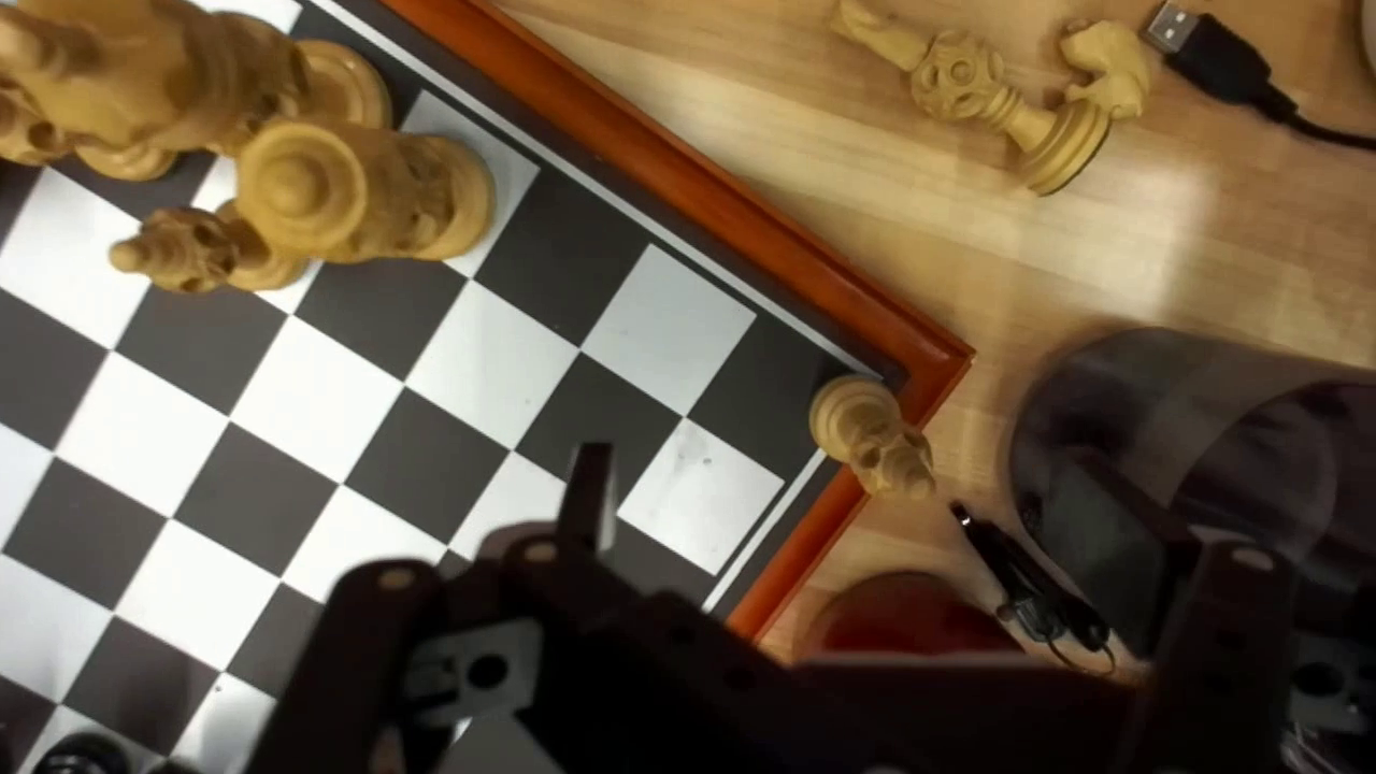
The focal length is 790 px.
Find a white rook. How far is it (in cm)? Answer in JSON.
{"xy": [338, 194], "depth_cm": 13.7}
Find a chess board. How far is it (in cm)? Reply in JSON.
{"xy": [317, 371], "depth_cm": 24.6}
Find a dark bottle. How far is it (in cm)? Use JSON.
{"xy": [1087, 388], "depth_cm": 25.6}
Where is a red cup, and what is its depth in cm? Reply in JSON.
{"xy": [907, 613], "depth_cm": 26.5}
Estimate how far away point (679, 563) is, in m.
0.264
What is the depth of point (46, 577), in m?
0.257
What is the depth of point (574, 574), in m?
0.109
